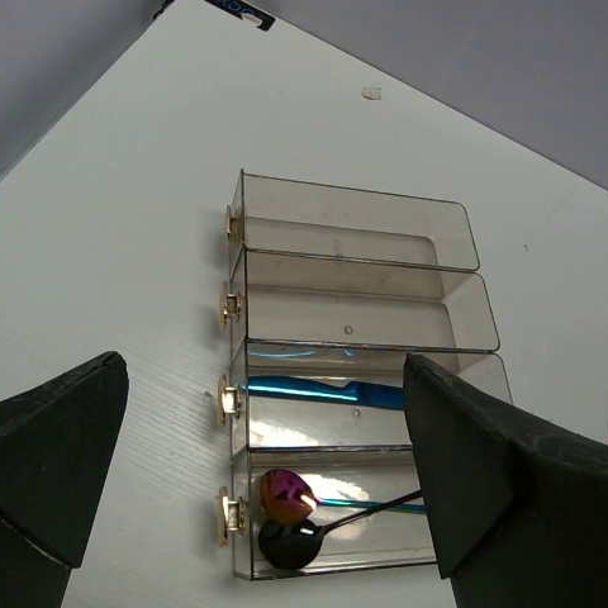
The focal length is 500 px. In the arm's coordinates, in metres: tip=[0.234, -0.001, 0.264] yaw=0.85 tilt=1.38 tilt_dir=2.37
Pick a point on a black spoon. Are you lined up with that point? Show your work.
Black spoon: at (288, 547)
Going straight down, the gripper lands at: (175, 488)
Error right in the image ≈ 0.079 m
Error up in the image ≈ -0.040 m
Image right, in the arm's axes = (cos(yaw), sin(yaw)) = (cos(0.85), sin(0.85)) = (0.660, 0.751)
Image up, in the arm's axes = (-sin(yaw), cos(yaw)) = (-0.751, 0.660)
Move = error right × image right + error up × image up = 0.079 × (0.660, 0.751) + (-0.040) × (-0.751, 0.660) = (0.082, 0.033) m
Goal = tip + move = (0.234, -0.001) + (0.082, 0.033) = (0.316, 0.032) m
Length of the move = √(0.082² + 0.033²) = 0.088 m
Lined up (within 0.02 m)? 0.088 ≥ 0.02, so no
